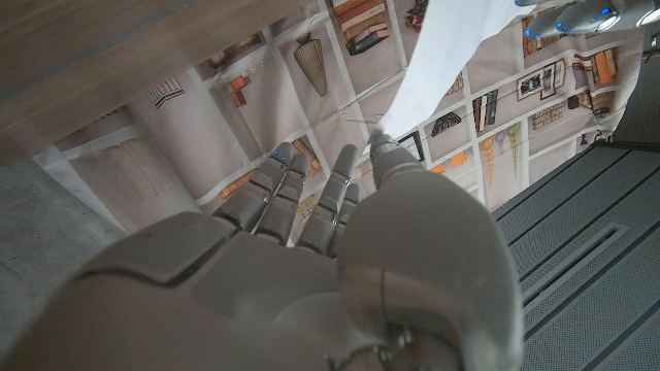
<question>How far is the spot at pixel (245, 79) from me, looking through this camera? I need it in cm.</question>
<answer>55.2 cm</answer>
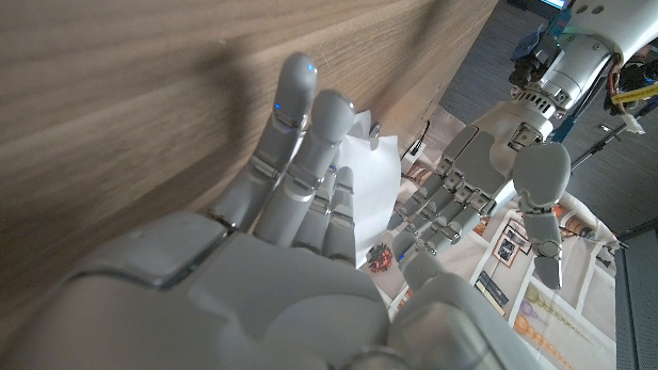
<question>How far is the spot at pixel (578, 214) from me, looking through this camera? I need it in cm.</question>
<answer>90.5 cm</answer>
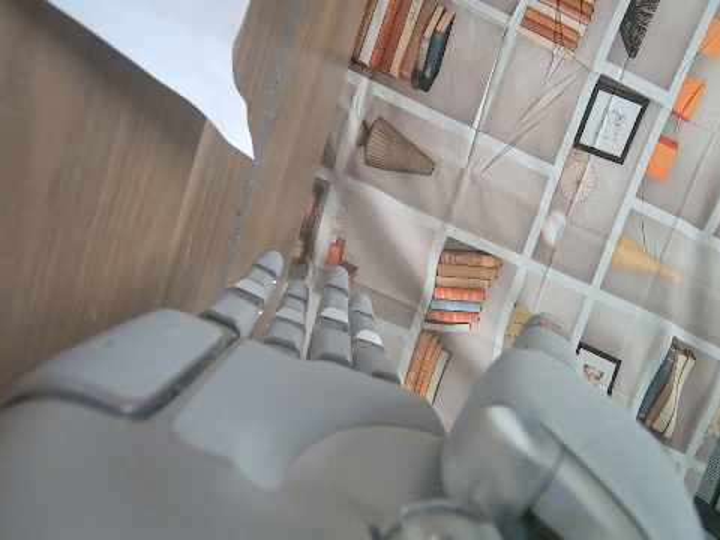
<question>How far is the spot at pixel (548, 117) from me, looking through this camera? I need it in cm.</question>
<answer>55.2 cm</answer>
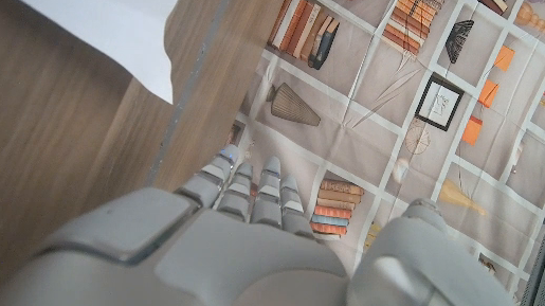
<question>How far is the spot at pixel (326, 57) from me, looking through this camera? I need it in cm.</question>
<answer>56.5 cm</answer>
